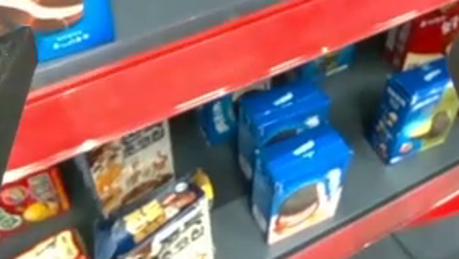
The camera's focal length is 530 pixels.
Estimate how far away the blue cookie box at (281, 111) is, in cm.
65.0
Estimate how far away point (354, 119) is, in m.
0.756
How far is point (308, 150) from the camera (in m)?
0.569
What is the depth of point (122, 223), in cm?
49.5
